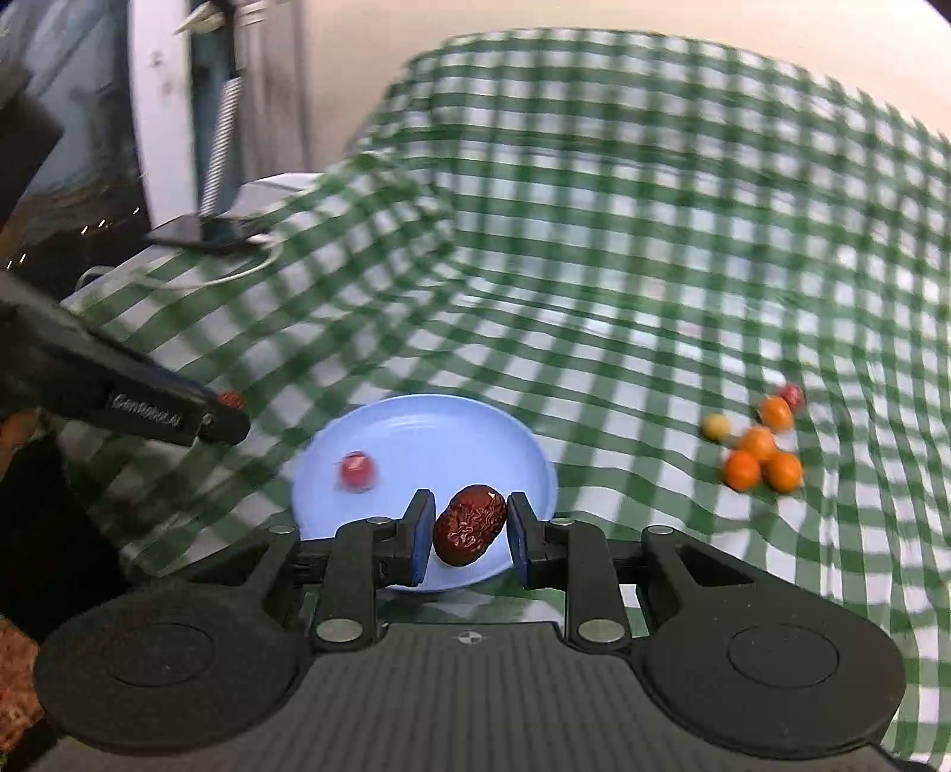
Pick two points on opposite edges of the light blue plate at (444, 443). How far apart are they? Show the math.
True size: about 19.9 cm
Opposite edges: (295, 472), (542, 452)
Size in the image = sqrt((542 - 295)^2 + (472 - 452)^2) = 248 px
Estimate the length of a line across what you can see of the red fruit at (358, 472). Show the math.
True size: about 3.2 cm
Opposite edges: (358, 451), (358, 492)
Size in the image = 492 - 451 = 41 px
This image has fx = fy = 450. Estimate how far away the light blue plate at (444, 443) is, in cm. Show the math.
Depth = focal length * true size / size in the image = 450 * 19.9 / 248 = 36.1 cm
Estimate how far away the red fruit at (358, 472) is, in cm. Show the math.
Depth = focal length * true size / size in the image = 450 * 3.2 / 41 = 35.1 cm
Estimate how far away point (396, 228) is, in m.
0.584
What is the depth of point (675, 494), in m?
0.339
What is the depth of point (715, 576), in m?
0.073
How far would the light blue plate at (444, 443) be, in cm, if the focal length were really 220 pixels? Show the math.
Depth = focal length * true size / size in the image = 220 * 19.9 / 248 = 17.7 cm
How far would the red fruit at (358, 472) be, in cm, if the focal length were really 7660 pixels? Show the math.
Depth = focal length * true size / size in the image = 7660 * 3.2 / 41 = 597.9 cm
